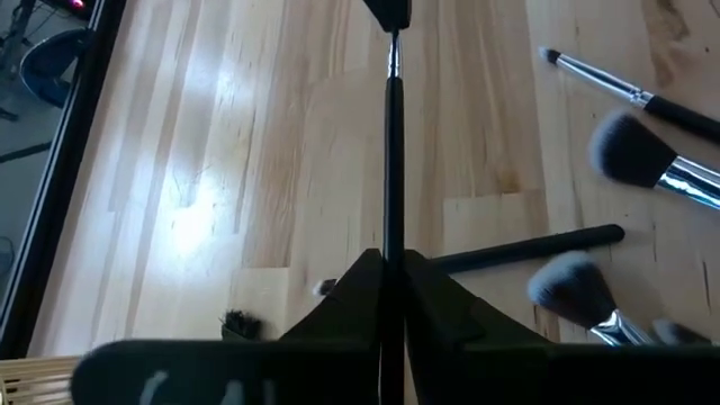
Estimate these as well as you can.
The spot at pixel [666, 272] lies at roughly 123 mm from the camera.
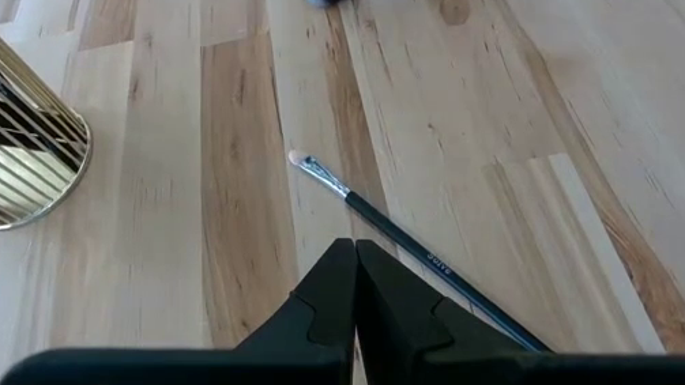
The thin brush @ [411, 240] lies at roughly 192 mm from the camera.
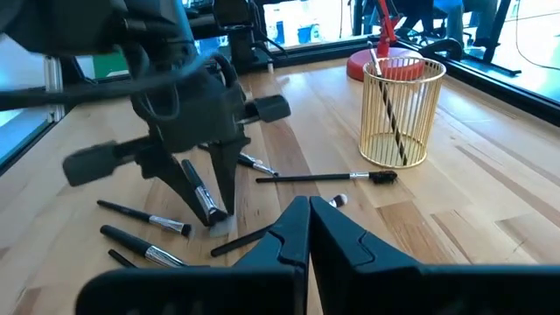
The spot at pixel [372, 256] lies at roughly 62 mm from the camera.
